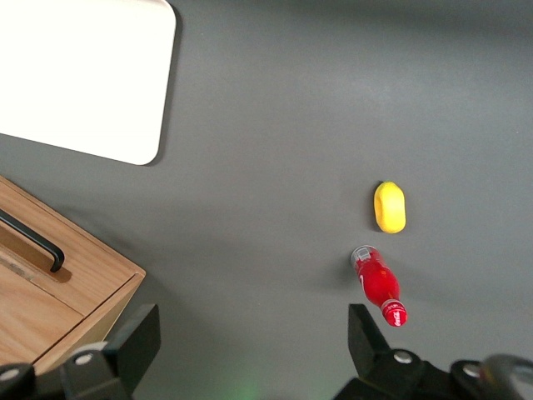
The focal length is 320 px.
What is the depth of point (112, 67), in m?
0.52
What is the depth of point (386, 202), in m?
0.51
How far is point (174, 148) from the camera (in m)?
0.55
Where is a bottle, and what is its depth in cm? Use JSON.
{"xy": [378, 281], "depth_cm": 45.8}
